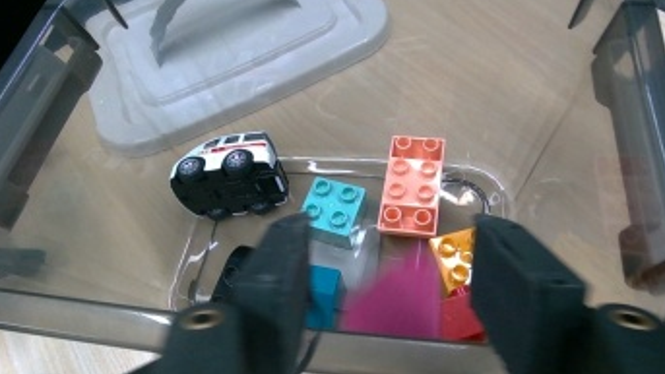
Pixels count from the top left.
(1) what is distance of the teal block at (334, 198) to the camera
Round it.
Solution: Roughly 10 inches.
